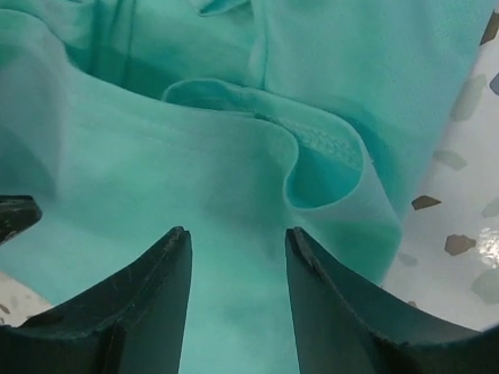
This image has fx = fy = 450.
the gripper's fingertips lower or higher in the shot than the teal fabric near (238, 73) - lower
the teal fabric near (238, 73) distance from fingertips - 69 mm
